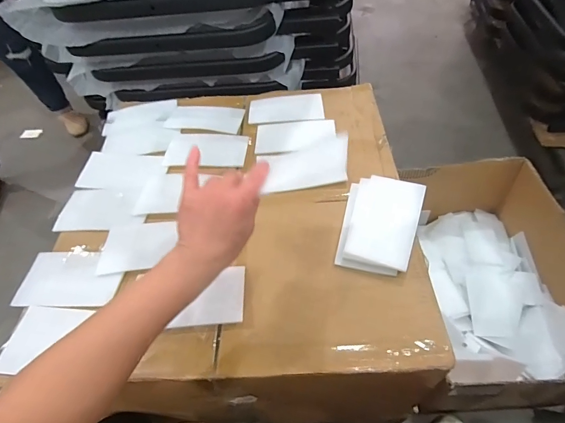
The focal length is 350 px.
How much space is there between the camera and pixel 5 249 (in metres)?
1.445

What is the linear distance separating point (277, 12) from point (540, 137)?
95.9 centimetres

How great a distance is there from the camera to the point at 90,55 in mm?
888

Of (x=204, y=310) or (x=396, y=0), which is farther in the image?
(x=396, y=0)

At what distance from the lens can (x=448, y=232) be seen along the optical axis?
0.986 m

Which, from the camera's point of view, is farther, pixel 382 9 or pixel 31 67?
pixel 382 9

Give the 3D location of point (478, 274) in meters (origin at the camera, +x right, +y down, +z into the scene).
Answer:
(0.496, 0.158, 0.883)

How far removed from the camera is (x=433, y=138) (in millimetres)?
1488

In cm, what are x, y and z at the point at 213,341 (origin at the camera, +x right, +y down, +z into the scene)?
(-8.0, 15.2, 42.4)

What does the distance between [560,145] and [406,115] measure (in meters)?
0.590

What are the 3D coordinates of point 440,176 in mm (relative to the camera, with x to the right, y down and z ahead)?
(425, -97, 927)

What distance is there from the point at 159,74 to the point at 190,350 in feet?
2.638

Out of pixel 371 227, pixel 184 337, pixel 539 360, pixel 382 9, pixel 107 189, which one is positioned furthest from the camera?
pixel 382 9

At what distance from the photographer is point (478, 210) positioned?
1068 millimetres

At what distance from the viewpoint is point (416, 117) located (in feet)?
4.946

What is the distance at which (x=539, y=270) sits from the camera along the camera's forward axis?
0.885m

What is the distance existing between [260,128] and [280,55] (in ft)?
1.066

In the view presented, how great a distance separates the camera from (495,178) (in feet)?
3.073

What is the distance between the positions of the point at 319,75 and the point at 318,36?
0.131 m

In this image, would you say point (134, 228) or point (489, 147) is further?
point (489, 147)

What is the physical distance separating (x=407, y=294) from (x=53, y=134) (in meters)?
1.966

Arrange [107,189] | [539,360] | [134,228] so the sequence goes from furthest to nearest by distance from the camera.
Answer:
[539,360], [107,189], [134,228]

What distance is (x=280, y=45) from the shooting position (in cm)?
90.7
